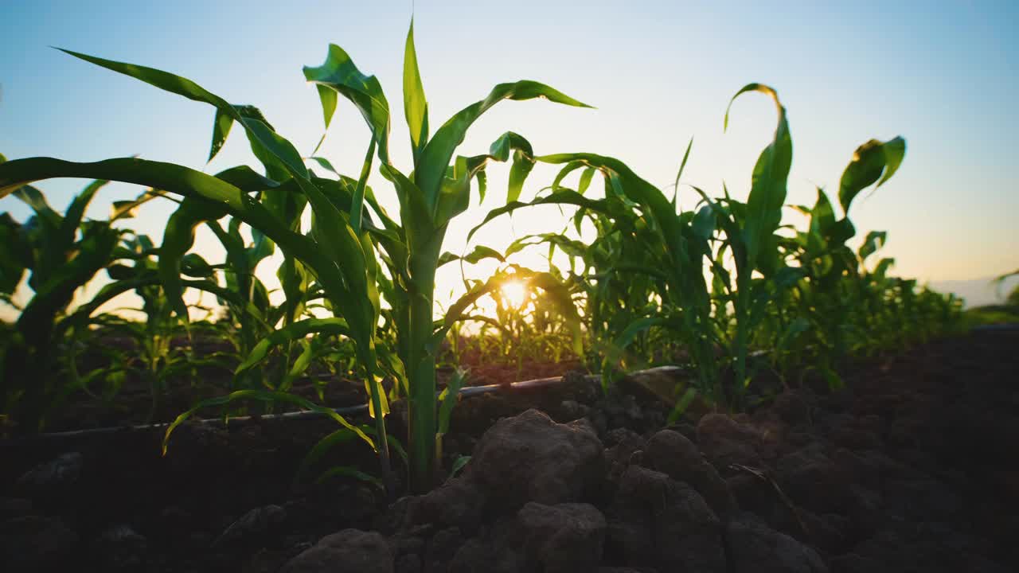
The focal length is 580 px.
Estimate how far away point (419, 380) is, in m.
0.588
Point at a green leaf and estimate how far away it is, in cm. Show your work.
Location: (202, 95)
Edges: (57, 48), (306, 169)
Span in pixels = √((306 - 57)² + (169 - 48)²) = 277 px
Real span ≈ 26.0 cm
Distance from the camera = focal length × real span / span in pixels = 580 × 26.0 / 277 = 54.4 cm
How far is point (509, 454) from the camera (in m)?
0.491
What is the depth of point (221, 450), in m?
0.659
